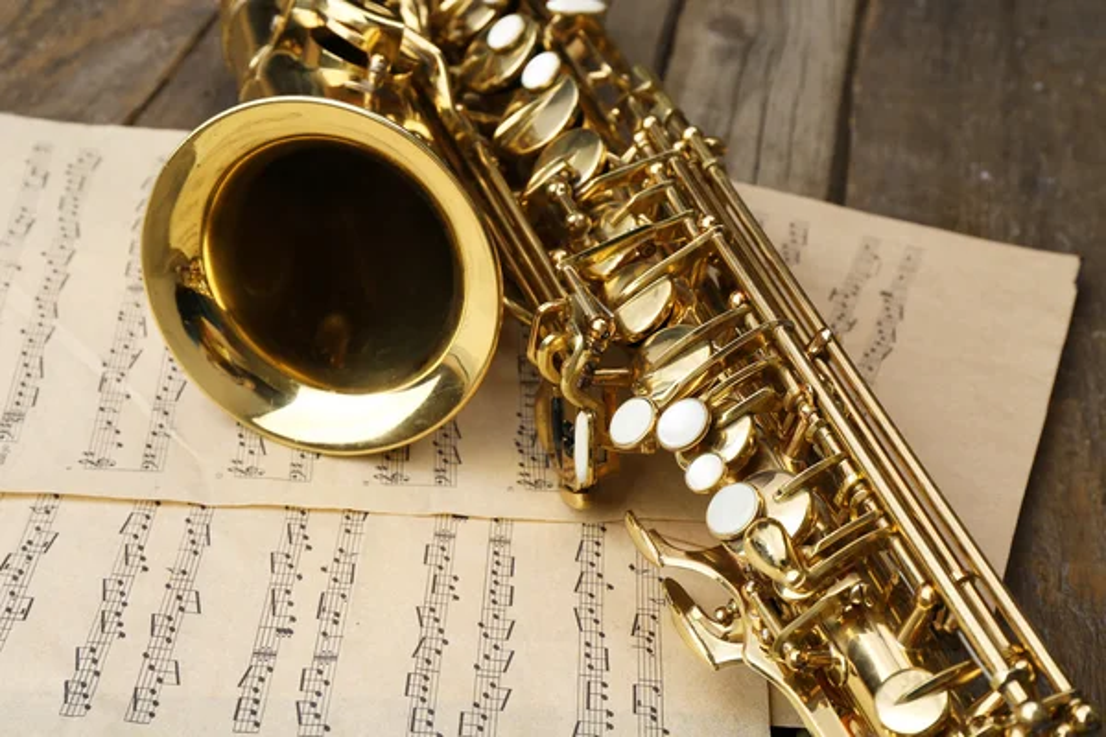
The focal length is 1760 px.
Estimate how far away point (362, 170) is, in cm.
55.4
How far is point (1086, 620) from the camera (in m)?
0.55
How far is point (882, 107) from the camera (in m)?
0.69
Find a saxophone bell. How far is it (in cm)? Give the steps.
Pixel: (321, 275)
Edges: (185, 142), (458, 408)
Apparent span = sqrt((458 - 185)**2 + (408 - 142)**2) = 381 px
Real span ~ 12.2 cm
Distance = focal length * real span / apparent span = 1760 * 12.2 / 381 = 56.4 cm
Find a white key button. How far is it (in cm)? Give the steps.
Pixel: (583, 448)
Edges: (583, 409), (583, 487)
Apparent span = 487 - 409 = 78 px
Real span ~ 2.4 cm
Distance = focal length * real span / apparent span = 1760 * 2.4 / 78 = 54.2 cm
